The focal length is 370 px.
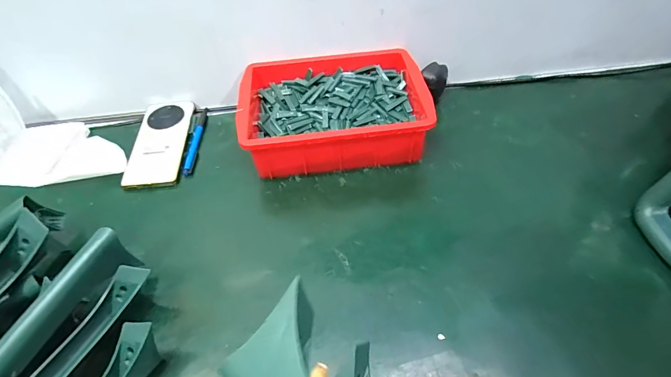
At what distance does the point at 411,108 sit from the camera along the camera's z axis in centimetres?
50.9

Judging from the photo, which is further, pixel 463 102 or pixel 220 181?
pixel 463 102

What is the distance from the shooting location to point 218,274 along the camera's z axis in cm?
41.3

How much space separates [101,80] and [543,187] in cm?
71.4

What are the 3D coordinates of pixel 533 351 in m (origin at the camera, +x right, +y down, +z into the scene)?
(0.182, 0.150, 0.336)

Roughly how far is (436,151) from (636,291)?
265 millimetres

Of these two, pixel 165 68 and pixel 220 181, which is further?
pixel 165 68

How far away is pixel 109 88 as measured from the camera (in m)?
0.647

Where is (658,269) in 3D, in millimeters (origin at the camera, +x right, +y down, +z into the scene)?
(336, 84, 380)

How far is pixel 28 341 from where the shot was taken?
30.4cm

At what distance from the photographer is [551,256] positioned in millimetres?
395

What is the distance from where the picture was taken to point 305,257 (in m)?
0.414

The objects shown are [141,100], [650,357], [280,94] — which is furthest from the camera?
[141,100]

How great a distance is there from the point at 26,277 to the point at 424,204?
1.385 feet

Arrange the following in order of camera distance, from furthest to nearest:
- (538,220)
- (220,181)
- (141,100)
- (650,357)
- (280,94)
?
(141,100) → (280,94) → (220,181) → (538,220) → (650,357)

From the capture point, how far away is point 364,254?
411mm

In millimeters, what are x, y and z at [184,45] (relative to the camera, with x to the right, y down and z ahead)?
(-292, -277, 705)

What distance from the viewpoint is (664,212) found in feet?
1.291

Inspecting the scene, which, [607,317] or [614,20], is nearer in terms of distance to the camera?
[607,317]

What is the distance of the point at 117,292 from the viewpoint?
14.19 inches

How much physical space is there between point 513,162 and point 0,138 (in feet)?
2.368

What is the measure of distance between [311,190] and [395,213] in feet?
0.365

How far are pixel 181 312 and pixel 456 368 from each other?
281 millimetres
